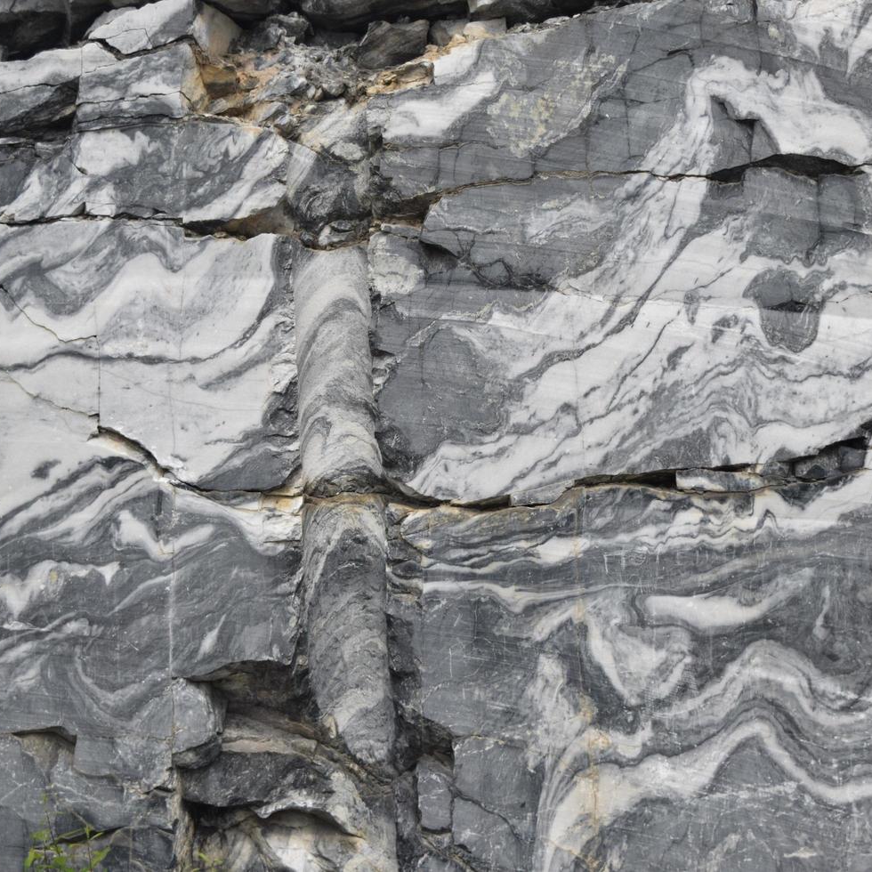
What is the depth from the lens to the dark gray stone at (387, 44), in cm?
309.8
